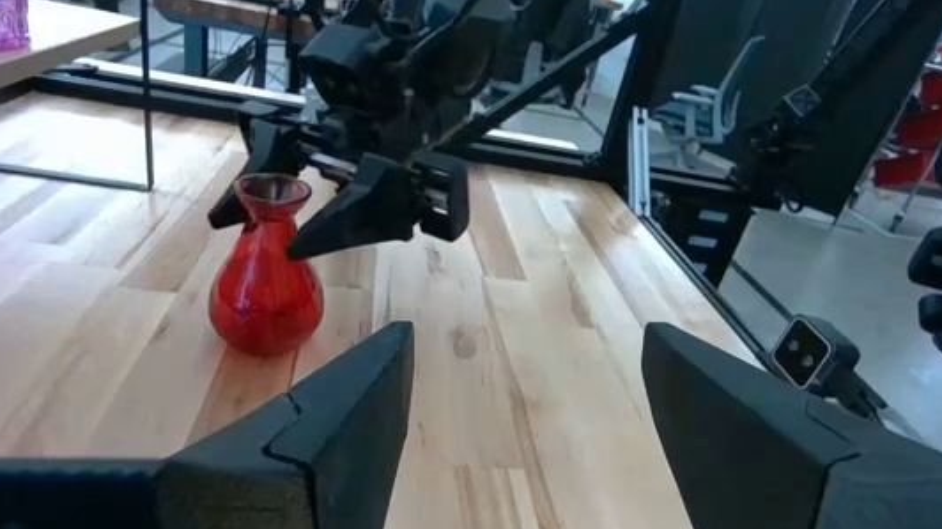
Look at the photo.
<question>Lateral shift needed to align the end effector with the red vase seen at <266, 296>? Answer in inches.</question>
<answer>5.5 inches left.</answer>
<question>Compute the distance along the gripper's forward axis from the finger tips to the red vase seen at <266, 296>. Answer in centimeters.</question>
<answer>It's 20.9 centimeters.</answer>
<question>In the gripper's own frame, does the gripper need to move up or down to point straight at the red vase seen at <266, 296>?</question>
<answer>The gripper should go down.</answer>
